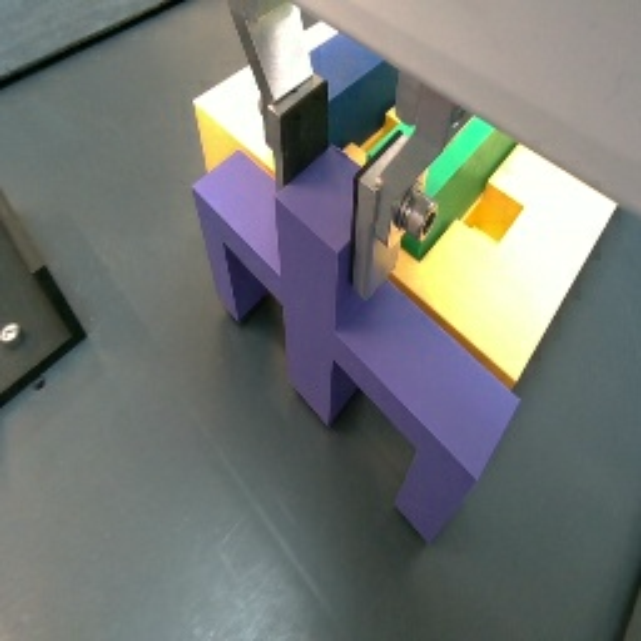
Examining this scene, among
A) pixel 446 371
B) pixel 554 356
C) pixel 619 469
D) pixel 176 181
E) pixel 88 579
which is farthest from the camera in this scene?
pixel 176 181

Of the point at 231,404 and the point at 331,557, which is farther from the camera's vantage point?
the point at 231,404

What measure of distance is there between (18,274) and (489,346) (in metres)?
0.286

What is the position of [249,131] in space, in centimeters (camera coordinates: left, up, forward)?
(4.0, 8.8, 24.1)

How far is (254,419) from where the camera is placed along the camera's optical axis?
0.214 meters

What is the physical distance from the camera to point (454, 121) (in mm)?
104

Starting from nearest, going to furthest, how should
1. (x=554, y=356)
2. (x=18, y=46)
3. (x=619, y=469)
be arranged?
(x=619, y=469), (x=554, y=356), (x=18, y=46)

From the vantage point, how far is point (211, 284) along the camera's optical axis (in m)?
0.258

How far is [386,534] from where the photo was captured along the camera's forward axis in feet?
0.611

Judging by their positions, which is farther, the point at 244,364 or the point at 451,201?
the point at 244,364

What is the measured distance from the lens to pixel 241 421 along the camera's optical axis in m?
0.213

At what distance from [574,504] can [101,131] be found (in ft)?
1.299

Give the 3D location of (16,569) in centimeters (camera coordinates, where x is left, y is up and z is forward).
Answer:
(13.8, -8.7, 18.0)

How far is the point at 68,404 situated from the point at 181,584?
10.4 cm

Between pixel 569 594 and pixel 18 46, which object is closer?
pixel 569 594

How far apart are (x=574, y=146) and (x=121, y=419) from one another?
8.72 inches

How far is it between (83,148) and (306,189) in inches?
10.59

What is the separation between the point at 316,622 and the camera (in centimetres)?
17.0

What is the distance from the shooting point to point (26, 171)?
1.026ft

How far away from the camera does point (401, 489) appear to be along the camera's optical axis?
187 millimetres

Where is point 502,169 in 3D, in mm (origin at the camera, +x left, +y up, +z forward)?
(-110, 66, 225)

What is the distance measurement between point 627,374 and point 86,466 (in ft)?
0.997

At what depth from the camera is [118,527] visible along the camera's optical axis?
0.618ft
